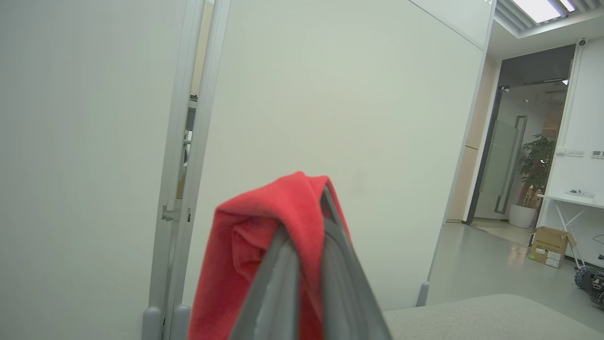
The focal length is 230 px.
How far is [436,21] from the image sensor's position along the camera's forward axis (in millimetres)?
807

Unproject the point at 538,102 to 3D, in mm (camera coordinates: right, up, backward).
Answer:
(3999, 1129, -3710)

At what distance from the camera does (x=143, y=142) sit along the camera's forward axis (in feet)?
1.687

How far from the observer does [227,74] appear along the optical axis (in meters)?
0.562

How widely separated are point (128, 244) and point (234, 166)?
0.987ft

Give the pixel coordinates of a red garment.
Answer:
[264, 222]

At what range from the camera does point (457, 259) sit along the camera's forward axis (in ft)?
6.942

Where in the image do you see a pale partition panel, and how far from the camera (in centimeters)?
(353, 118), 72.2 centimeters

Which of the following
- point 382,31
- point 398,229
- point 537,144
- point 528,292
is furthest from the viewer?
point 537,144

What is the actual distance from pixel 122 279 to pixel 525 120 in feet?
18.200

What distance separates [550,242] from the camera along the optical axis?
89.32 inches

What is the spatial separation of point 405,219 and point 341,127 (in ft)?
1.483

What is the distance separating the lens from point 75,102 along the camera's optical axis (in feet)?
1.489

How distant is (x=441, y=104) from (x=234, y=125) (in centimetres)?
77.5

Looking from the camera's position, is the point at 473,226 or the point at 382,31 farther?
the point at 473,226

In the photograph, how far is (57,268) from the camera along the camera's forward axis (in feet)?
1.564

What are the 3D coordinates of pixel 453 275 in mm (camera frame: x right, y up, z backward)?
(1213, -839, -1798)

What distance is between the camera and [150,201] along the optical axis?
53.7 cm

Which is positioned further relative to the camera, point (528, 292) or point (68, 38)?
point (528, 292)
